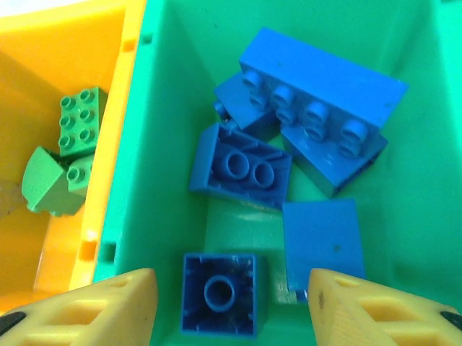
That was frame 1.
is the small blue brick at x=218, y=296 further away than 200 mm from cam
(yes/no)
no

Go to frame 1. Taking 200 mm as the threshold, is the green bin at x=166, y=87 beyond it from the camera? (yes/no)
no

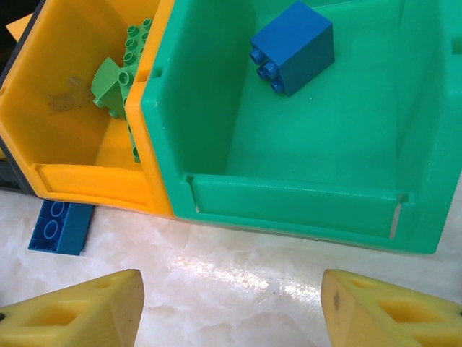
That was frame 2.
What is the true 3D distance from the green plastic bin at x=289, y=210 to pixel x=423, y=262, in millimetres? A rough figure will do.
70 mm

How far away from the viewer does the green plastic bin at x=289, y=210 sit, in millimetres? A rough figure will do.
126 mm

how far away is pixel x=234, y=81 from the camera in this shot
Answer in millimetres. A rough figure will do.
190 mm

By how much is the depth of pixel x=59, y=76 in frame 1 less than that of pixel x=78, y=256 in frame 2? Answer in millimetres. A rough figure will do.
33 mm

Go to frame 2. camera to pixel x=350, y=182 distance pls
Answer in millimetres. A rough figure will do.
156 mm

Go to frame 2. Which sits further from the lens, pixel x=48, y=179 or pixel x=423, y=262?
pixel x=48, y=179

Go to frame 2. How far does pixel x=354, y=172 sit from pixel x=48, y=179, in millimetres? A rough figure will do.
195 mm

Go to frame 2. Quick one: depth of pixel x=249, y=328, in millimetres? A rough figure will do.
152 mm

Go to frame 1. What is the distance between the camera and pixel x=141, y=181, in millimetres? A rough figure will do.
105 mm

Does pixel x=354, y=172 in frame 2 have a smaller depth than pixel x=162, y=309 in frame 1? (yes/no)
no

